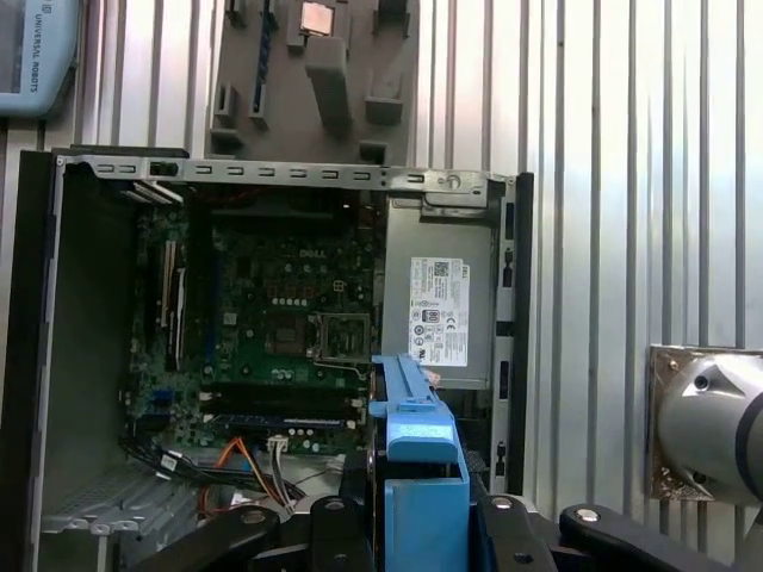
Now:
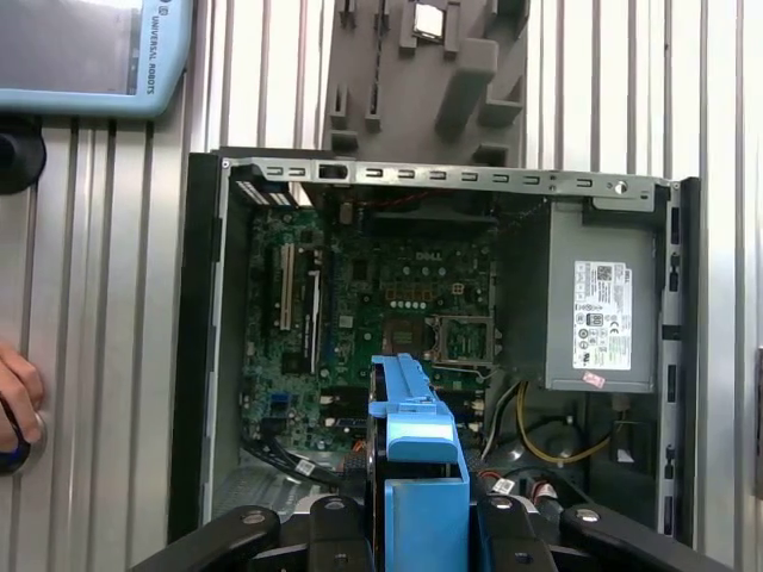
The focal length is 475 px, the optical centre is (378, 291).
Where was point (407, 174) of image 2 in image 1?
[236, 171]
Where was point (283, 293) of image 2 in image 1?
[164, 290]
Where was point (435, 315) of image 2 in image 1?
[317, 312]
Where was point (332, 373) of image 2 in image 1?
[215, 370]
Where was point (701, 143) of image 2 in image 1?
[593, 140]
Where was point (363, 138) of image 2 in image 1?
[249, 137]
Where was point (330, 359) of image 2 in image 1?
[213, 356]
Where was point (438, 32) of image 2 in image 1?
[326, 30]
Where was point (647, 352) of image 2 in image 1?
[484, 348]
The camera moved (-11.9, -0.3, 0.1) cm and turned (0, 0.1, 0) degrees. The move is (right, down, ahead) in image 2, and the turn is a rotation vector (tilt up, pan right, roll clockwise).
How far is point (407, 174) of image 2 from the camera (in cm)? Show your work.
Match in image 1: (236, 171)
Lens distortion: small
Without the rotation = (236, 171) rotated by (0, -0.1, 0) degrees = (235, 171)
Parallax in x = 235 - 407 = -172 px
Pixels from centre = 235 - 378 = -143 px
Depth = (focal length * move right - pixels from centre * move ahead) / parallax = (475 * (-11.9) - (-143) * 0.1) / (-172) = (-5652.5 - (-14.3)) / (-172) = -5638.2 / (-172) = 32.8 cm
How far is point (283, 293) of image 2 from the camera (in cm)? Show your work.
Match in image 1: (164, 290)
Lens distortion: small
Without the rotation = (164, 290) rotated by (0, -0.1, 0) degrees = (163, 290)
Parallax in x = 163 - 283 = -120 px
Pixels from centre = 163 - 378 = -215 px
Depth = (focal length * move right - pixels from centre * move ahead) / parallax = (475 * (-11.9) - (-215) * 0.1) / (-120) = (-5652.5 - (-21.5)) / (-120) = -5631 / (-120) = 46.9 cm
